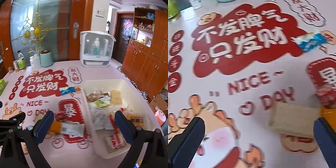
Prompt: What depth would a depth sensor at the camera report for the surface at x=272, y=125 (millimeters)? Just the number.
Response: 258

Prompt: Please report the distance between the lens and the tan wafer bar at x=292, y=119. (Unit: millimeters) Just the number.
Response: 256

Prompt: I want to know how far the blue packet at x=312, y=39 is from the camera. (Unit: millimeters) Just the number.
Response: 336

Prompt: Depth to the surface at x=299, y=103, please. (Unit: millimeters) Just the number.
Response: 284

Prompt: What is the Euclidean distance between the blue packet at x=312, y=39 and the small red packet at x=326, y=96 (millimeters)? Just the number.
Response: 156

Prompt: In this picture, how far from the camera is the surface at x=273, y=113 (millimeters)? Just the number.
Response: 271

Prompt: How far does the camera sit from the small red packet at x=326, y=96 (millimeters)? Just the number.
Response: 250

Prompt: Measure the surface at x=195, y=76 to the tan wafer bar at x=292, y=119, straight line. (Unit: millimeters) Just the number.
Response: 252

